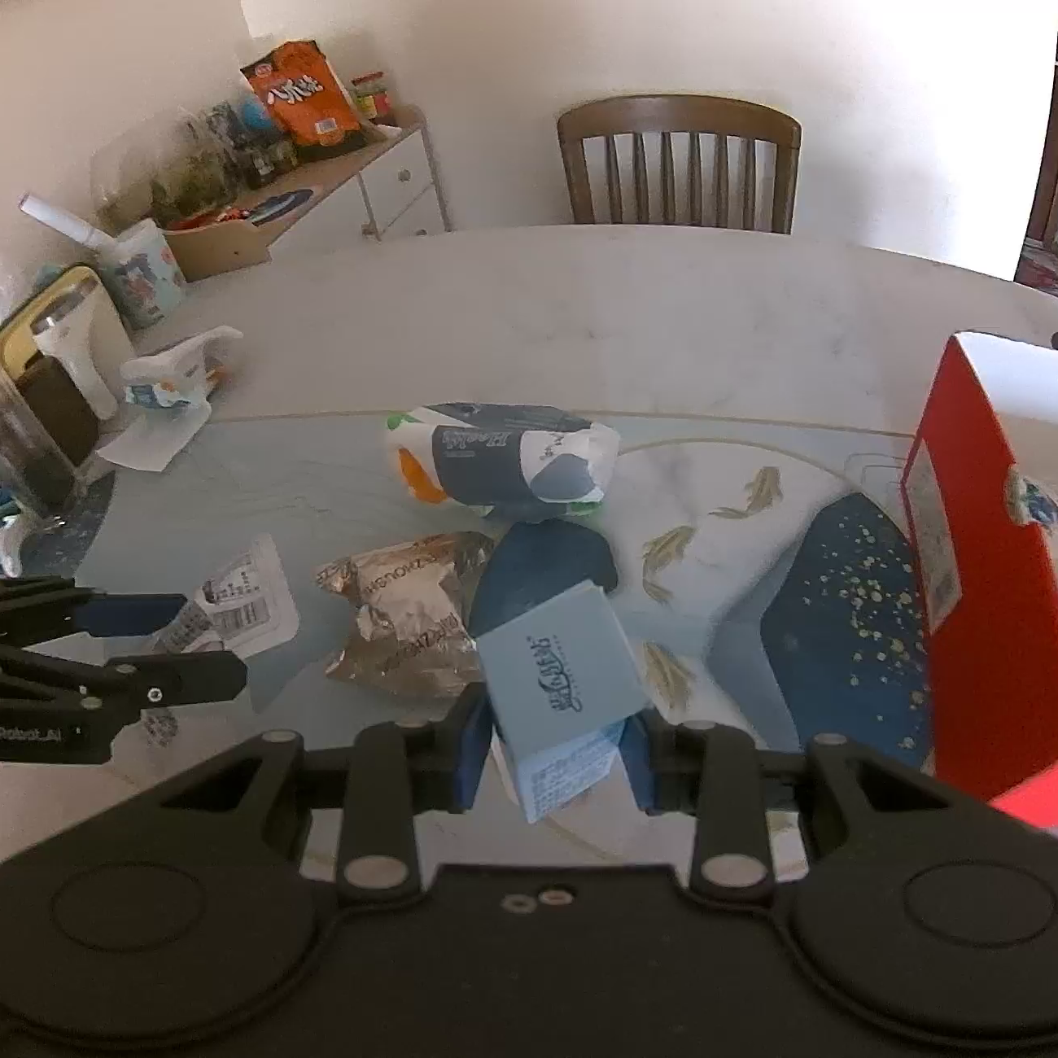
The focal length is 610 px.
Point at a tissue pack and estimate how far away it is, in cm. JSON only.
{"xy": [506, 465], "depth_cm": 27.6}
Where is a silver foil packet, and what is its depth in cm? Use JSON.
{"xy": [408, 619], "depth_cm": 25.7}
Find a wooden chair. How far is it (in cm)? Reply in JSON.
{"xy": [679, 117], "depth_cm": 88.5}
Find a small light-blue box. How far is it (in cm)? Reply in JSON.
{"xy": [563, 676], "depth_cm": 11.7}
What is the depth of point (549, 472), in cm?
27.2
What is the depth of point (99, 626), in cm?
20.5
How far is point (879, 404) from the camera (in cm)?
36.1
